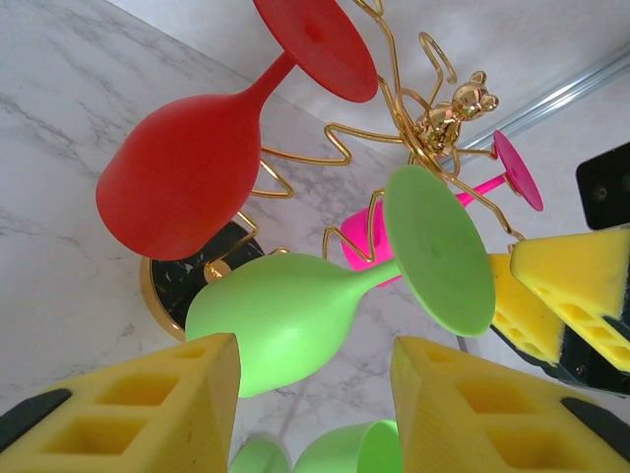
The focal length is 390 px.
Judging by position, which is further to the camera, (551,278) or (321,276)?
(321,276)

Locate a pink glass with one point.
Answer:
(517, 168)

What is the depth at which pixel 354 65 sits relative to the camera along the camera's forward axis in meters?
0.175

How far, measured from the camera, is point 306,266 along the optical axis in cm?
20.9

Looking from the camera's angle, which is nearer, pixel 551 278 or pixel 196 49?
pixel 551 278

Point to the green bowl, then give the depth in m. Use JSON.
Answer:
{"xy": [286, 315], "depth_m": 0.196}

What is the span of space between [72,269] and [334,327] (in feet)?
0.881

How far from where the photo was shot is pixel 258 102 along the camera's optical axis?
0.199 meters

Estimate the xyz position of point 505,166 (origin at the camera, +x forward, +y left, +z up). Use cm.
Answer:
(29.3, -14.7, 5.3)

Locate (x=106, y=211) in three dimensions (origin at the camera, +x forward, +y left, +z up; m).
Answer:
(0.229, 0.124, 0.014)

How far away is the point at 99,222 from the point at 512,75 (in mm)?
734

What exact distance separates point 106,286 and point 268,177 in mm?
287

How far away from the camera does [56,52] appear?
41.9cm

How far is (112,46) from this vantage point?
47.6cm

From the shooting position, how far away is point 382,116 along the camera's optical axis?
0.774 metres

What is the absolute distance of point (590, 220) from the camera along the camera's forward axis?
0.220 meters

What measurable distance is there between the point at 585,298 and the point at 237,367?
0.125 meters

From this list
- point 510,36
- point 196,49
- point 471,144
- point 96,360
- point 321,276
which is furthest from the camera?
point 471,144

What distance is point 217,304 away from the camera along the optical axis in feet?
0.724
